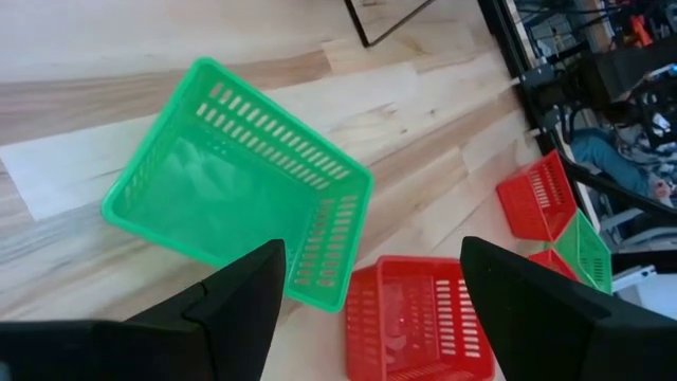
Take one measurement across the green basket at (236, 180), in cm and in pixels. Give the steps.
Actual size ≈ 15.1 cm
Edge pixels: (149, 132), (351, 266)
Size in the image = √((351 − 149)² + (266 − 132)²) = 242 px
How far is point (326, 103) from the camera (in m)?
0.344
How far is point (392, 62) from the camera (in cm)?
43.2
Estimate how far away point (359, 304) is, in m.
0.284
